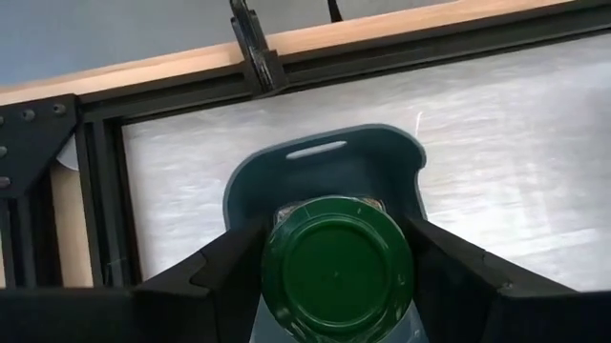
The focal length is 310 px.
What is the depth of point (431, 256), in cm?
8.2
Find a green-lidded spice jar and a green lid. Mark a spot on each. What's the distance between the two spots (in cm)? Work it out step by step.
Green-lidded spice jar: pixel (336, 272), depth ≈ 8.2 cm
Green lid: pixel (277, 237), depth ≈ 8.4 cm
Offset across the image ≈ 1.8 cm
Depth offset = 8.4 - 8.2 = 0.2 cm
Distance = √(offset across the image² + depth offset²) = √(1.8² + 0.2²) = 1.8 cm
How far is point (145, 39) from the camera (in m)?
0.26
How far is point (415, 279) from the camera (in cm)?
9.0
